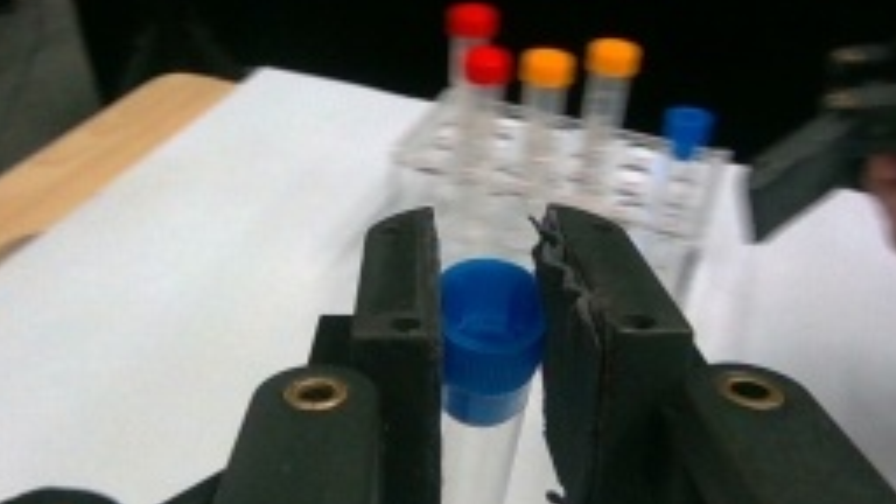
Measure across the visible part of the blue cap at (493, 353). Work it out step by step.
True span ≈ 2.1 cm
Opposite edges: (493, 260), (493, 421)
Span in pixels = 421 − 260 = 161 px
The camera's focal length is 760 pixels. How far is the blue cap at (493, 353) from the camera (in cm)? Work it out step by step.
Distance from the camera = focal length × true span / span in pixels = 760 × 2.1 / 161 = 9.9 cm
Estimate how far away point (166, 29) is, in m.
1.49
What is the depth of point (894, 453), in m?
0.33
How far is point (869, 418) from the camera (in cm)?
34.5
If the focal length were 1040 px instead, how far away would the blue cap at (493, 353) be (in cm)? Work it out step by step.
Distance from the camera = focal length × true span / span in pixels = 1040 × 2.1 / 161 = 13.6 cm
